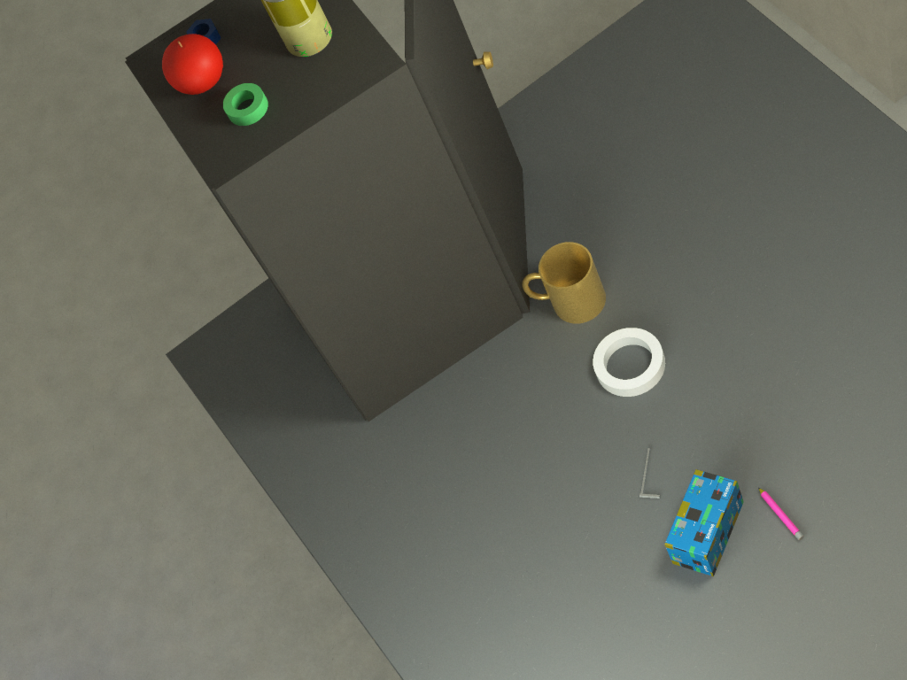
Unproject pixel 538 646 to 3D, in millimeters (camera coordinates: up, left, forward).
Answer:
(-445, -124, 2638)

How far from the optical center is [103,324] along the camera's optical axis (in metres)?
4.16

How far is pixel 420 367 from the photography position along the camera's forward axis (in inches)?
113.49

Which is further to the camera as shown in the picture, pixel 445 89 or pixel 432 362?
pixel 432 362

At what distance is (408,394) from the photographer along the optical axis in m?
2.92

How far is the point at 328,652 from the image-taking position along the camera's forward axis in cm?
358.7

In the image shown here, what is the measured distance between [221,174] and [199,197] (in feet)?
6.29

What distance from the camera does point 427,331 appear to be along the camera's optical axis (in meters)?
2.83

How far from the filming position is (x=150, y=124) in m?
4.44

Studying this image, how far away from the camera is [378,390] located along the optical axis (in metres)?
2.87

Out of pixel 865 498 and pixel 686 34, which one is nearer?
pixel 865 498

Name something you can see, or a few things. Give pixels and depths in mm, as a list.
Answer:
- box [704, 522]: 2588 mm

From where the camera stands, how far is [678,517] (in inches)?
102.47

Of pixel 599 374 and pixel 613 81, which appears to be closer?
pixel 599 374

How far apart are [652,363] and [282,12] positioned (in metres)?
0.82

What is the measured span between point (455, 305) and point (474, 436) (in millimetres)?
210

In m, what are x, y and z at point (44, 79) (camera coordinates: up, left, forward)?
(0.663, 1.039, 4.621)

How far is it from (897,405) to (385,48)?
36.42 inches
